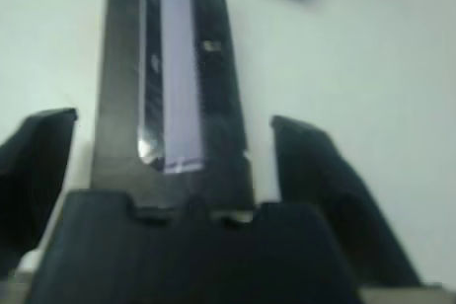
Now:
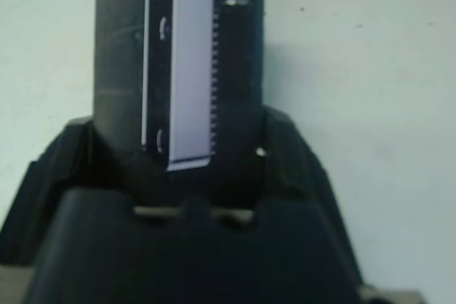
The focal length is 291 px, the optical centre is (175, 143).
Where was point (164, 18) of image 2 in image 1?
moved
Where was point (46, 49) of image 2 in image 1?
out of view
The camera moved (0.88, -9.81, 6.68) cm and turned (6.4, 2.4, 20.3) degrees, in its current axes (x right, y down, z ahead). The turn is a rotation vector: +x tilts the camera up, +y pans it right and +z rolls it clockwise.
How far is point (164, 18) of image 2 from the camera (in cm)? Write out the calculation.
In image 1: it moved, so can't triangulate
Estimated depth ≈ 8.9 cm
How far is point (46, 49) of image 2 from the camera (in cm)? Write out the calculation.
In image 1: out of view, so can't triangulate
Estimated depth ≈ 16.6 cm
